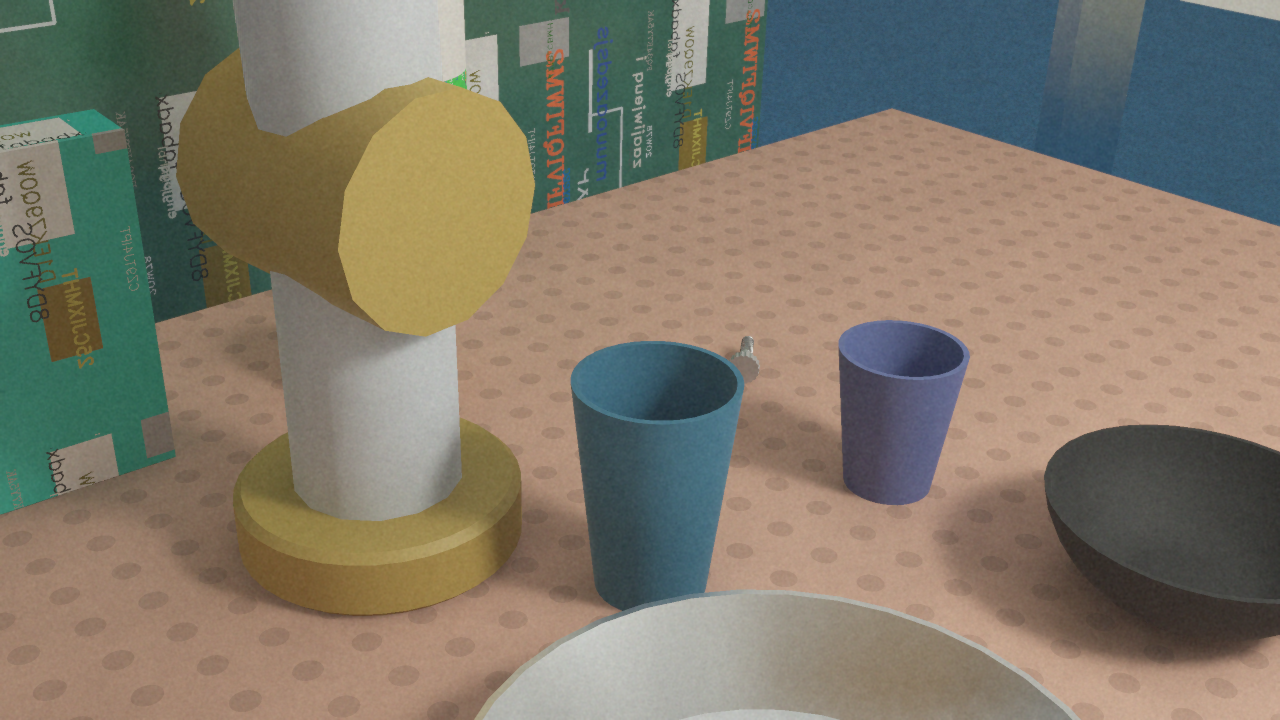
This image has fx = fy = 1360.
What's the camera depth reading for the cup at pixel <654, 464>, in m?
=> 0.573
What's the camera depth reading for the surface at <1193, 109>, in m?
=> 3.737
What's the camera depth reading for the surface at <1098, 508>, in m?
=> 0.677
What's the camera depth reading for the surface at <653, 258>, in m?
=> 0.984
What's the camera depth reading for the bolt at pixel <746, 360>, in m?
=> 0.813
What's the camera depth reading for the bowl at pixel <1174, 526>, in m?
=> 0.681
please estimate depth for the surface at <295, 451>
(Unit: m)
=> 0.626
